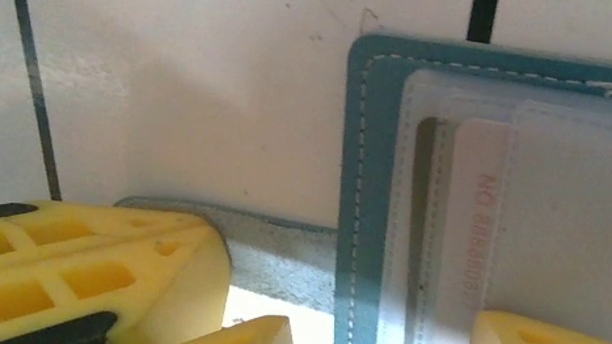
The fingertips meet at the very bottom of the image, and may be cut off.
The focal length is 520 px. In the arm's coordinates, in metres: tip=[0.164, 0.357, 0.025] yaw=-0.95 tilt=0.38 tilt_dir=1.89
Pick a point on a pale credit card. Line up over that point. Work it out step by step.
Pale credit card: pixel (478, 224)
Where the gripper would land: (395, 320)
Gap right in the picture: about 0.015 m
Gap up in the picture: about 0.025 m
Picture right, in the arm's axes = (cos(yaw), sin(yaw)) = (cos(-0.95), sin(-0.95)) = (0.582, -0.813)
Picture up, in the arm's axes = (-sin(yaw), cos(yaw)) = (0.813, 0.582)
Move = gap right * picture right + gap up * picture up = 0.015 * (0.582, -0.813) + 0.025 * (0.813, 0.582) = (0.029, 0.002) m
Goal = tip + move = (0.164, 0.357) + (0.029, 0.002) = (0.193, 0.359) m
Distance to move = sqrt(0.029^2 + 0.002^2) = 0.029 m
Lined up to begin with (within 0.02 m)? 0.029 >= 0.02, so no
